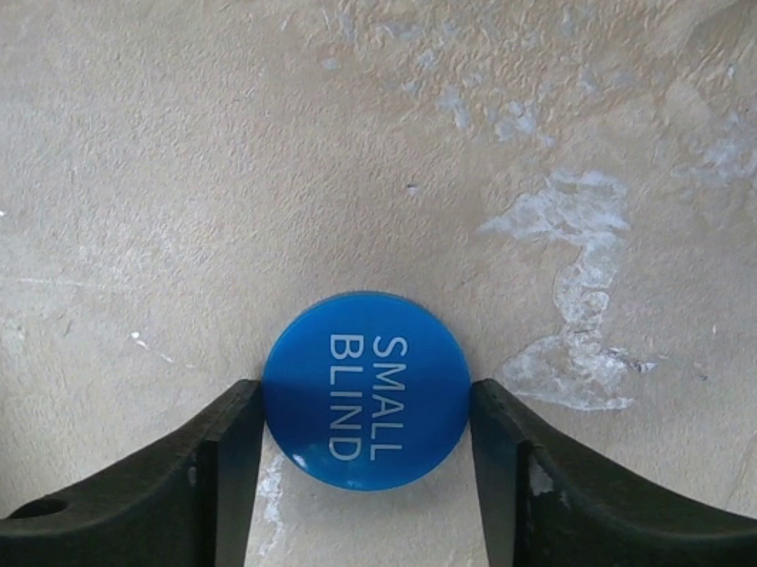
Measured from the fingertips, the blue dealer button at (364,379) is 0.6 cm away.
